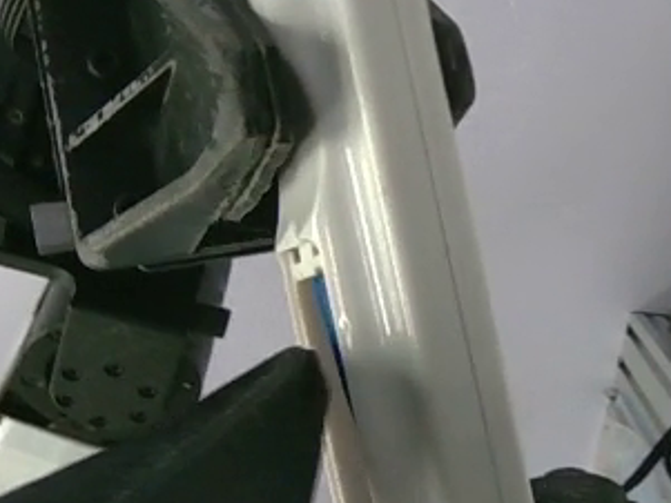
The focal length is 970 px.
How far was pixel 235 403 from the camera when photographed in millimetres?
120

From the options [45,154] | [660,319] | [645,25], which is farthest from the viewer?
[660,319]

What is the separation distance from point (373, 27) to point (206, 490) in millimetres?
65

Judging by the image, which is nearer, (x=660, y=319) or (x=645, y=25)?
(x=645, y=25)

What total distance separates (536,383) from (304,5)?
2.219ft

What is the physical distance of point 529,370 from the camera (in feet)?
2.543

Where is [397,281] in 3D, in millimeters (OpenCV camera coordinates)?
(9, 4, 132)

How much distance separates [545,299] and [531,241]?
51 mm

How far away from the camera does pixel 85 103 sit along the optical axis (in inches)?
7.96

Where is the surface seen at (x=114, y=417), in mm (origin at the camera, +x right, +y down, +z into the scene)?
(-70, 55, 340)

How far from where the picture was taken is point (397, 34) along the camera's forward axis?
0.135 metres

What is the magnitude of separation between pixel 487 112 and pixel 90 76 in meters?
0.536

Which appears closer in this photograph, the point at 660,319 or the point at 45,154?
the point at 45,154

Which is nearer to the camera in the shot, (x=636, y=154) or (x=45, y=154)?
(x=45, y=154)

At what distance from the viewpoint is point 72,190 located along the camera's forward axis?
0.654 ft

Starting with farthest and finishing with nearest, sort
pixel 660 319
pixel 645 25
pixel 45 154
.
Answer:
pixel 660 319 > pixel 645 25 > pixel 45 154

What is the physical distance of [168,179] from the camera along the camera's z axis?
19.4 cm

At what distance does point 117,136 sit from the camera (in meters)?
0.197

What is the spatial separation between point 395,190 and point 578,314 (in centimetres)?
65.7

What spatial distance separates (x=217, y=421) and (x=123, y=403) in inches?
9.12

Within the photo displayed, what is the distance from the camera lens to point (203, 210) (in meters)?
0.169

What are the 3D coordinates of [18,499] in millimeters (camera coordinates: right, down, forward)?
(-28, 23, 98)

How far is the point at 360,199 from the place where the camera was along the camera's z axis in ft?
0.445
